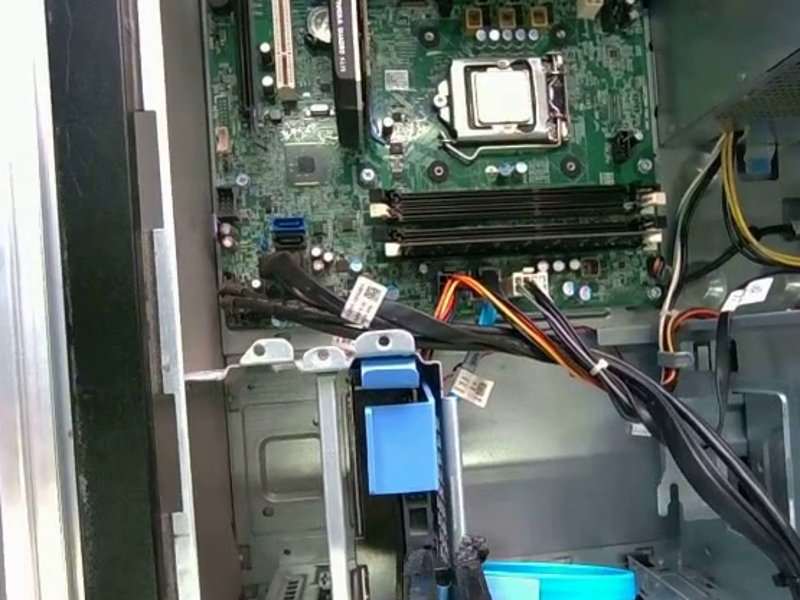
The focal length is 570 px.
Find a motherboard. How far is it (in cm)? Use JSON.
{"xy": [405, 143], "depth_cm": 30.9}
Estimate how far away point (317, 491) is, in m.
0.32
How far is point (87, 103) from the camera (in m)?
0.14
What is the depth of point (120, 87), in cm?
14.5
